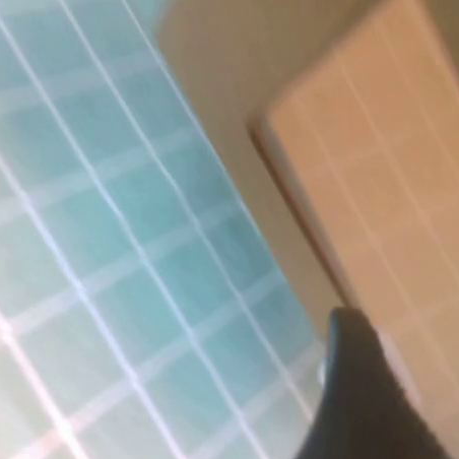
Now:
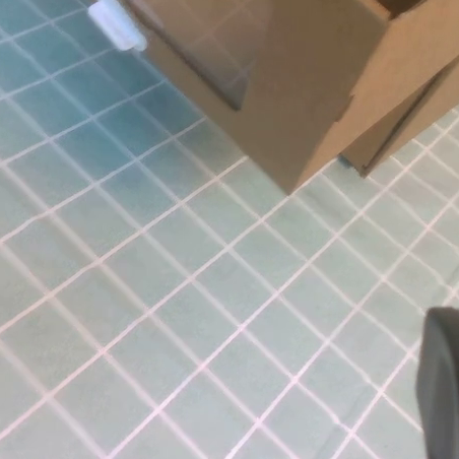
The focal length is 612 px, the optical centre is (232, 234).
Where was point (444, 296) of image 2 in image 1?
out of view
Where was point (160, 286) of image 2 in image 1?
out of view
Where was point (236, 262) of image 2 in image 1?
out of view
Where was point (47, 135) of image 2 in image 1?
[132, 368]
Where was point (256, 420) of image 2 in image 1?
out of view
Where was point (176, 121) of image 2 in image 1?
[293, 345]
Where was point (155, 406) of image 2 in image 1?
out of view
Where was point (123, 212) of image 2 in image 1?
out of view
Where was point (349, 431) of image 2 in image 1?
out of view
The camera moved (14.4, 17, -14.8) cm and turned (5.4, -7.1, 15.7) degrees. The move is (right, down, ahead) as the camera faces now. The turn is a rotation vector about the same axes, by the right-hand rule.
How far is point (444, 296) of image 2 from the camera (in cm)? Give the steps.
Same point in image 1: out of view, so can't triangulate
Depth ≈ 47.6 cm
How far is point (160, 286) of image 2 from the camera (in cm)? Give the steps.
Same point in image 1: out of view, so can't triangulate
Depth ≈ 40.3 cm
